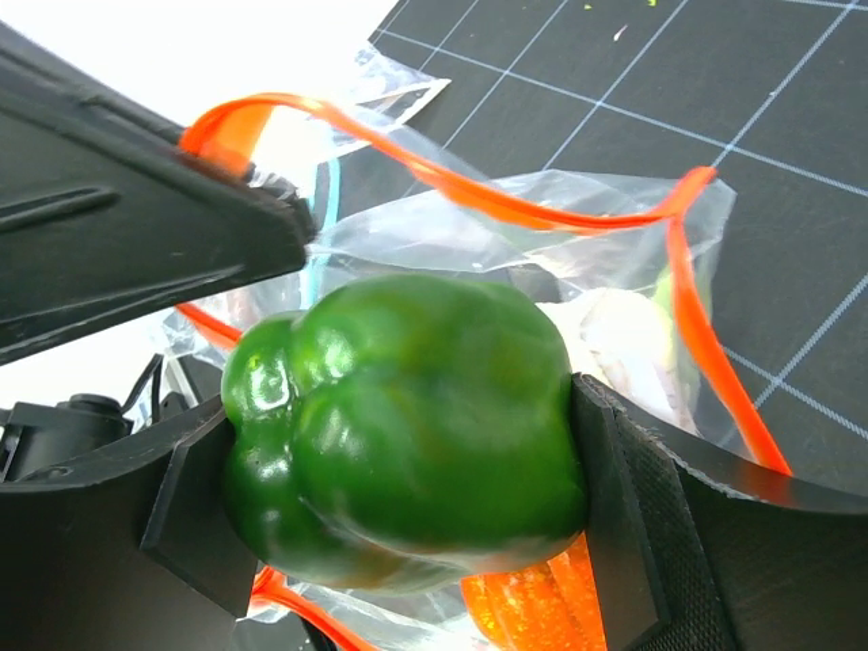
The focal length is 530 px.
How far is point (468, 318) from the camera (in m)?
0.104
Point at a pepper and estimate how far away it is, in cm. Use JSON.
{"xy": [402, 460], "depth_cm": 8.5}
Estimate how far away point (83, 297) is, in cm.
10.4
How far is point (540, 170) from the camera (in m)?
0.391
